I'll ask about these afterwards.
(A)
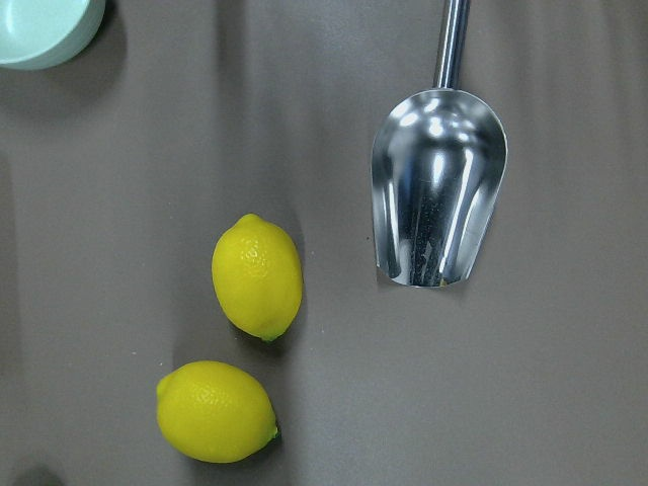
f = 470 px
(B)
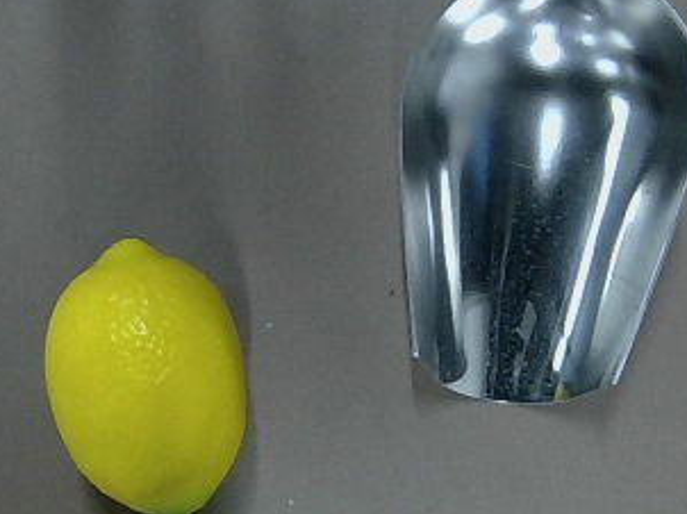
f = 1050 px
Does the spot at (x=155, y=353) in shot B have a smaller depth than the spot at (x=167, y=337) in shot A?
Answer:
Yes.
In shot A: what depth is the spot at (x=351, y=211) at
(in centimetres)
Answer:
38.2 cm.
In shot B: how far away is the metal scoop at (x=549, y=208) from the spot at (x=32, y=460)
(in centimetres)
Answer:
20.4 cm.
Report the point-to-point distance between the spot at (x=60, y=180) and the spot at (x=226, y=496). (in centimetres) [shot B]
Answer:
13.1 cm.
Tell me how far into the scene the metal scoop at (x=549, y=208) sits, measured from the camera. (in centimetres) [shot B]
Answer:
35.4 cm.
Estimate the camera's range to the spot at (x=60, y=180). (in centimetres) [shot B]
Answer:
38.5 cm.
